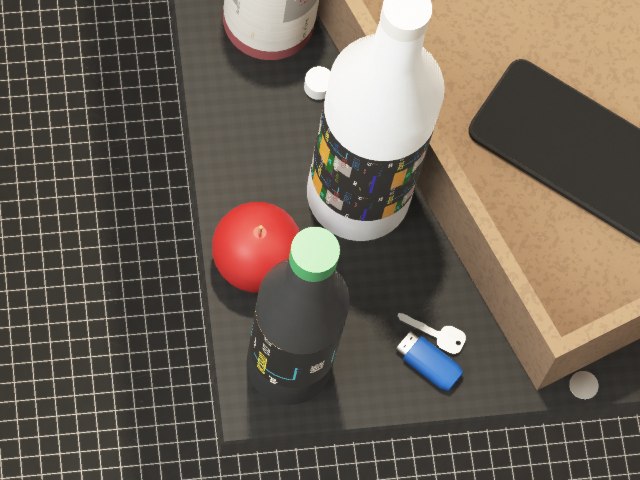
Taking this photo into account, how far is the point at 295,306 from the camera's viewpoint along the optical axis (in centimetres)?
148.5

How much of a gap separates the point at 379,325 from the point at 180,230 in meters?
0.876

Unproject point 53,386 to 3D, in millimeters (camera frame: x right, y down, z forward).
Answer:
(-278, 153, 2445)

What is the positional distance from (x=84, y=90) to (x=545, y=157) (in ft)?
3.151

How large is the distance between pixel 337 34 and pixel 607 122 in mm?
209

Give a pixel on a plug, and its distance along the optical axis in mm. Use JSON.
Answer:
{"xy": [430, 361], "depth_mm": 1648}

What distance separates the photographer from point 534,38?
1754 millimetres

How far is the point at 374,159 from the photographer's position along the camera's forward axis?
154.7cm

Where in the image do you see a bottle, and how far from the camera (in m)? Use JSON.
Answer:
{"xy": [298, 320], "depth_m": 1.494}

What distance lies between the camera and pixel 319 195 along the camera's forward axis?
1.653 meters

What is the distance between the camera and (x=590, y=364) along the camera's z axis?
167.0 cm

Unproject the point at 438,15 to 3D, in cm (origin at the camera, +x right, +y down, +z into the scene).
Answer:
(8.9, -16.8, 175.4)

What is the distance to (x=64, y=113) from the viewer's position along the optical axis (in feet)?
8.385

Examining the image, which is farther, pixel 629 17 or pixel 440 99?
pixel 629 17

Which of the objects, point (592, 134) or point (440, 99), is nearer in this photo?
point (440, 99)

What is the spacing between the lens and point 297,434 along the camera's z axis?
5.358 ft

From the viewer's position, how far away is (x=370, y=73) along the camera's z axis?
1482 mm

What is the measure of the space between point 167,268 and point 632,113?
0.868 meters

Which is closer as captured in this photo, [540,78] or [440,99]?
[440,99]
